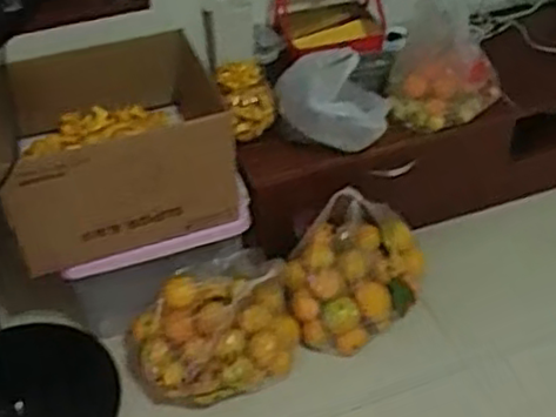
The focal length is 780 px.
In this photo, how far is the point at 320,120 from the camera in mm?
1523

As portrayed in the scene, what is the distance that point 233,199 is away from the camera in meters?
1.48

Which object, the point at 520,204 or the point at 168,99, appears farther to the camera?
the point at 520,204

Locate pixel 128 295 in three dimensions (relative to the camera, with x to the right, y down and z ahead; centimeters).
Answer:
(-30.1, 17.4, 160.1)

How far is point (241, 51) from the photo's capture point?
5.550ft

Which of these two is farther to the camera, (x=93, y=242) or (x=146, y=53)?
(x=146, y=53)

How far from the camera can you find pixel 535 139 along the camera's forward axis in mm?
1783

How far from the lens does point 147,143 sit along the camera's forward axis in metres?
1.35

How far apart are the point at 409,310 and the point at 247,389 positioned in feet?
1.21

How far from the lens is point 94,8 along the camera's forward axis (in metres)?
1.51

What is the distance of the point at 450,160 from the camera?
1.72m

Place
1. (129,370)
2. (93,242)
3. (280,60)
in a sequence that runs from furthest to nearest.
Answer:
(280,60) → (129,370) → (93,242)

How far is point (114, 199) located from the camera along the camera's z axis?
4.538 ft

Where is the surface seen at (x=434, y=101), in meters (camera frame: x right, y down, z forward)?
(0.337, -0.231, 1.667)

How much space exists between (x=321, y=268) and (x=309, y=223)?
10.4 centimetres

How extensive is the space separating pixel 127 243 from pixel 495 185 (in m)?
0.90

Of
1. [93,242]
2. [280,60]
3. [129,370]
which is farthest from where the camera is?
[280,60]

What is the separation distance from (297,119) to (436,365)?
1.825 feet

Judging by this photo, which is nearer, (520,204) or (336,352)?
(336,352)

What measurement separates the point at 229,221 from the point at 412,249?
385 millimetres

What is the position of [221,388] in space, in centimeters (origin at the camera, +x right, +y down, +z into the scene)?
(-10.4, 33.2, 147.1)

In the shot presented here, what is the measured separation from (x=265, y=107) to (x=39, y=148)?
461mm

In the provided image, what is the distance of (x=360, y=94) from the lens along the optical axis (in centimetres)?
164.8
